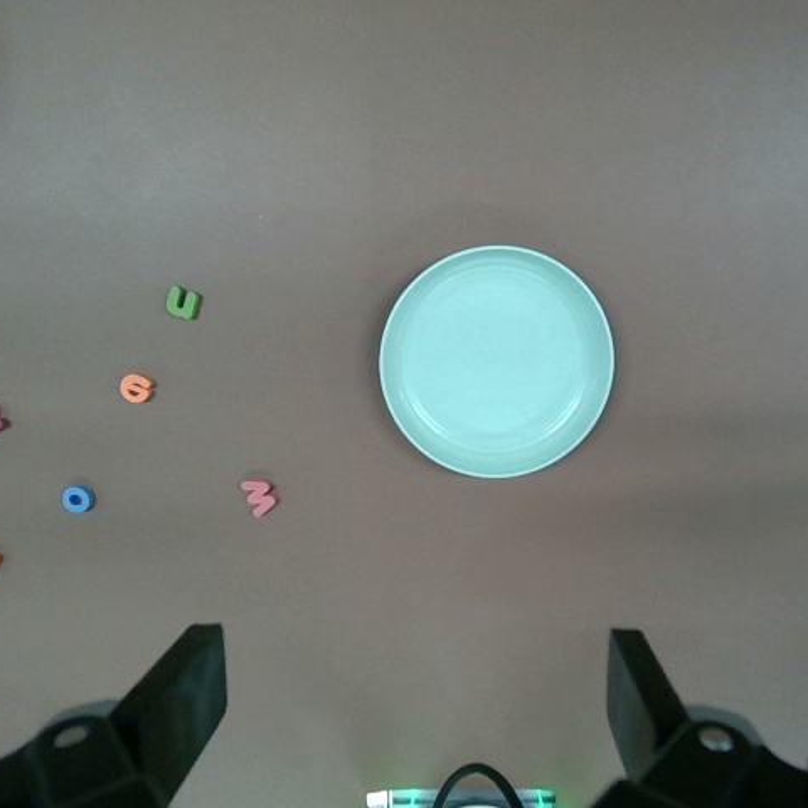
### How much farther forward along the gripper's axis is the plate @ (497, 352) than the fingertips (metres)? Use a full sentence.
The forward distance from the fingertips along the gripper's pointing direction to the plate @ (497, 352) is 0.415 m.

### Up or down, and how much, to bring the fingers in line with the plate @ (497, 352) in the wrist camera picture (metres)? Use a full sentence.
Relative to where the jaws point in the wrist view, the plate @ (497, 352) is 0.059 m up.

### How far do the fingertips need to slide left or right to match up with the plate @ (497, 352) (metres)? Use a full sentence.
To be in line with the plate @ (497, 352), the fingertips should slide 0.043 m right.

